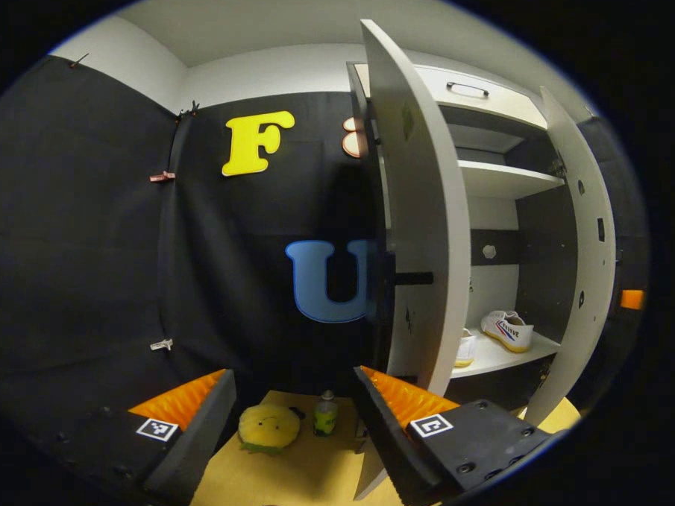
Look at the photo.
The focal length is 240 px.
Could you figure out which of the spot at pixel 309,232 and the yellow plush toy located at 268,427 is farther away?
The spot at pixel 309,232.
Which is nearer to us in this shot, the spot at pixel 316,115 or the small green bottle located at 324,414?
The small green bottle located at 324,414.
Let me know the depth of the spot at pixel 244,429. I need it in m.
About 0.442 metres.
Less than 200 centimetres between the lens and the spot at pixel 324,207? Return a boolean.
True
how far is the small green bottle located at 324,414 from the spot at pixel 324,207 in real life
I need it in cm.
About 72.0 centimetres.
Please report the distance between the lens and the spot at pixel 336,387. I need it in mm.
About 782 millimetres.
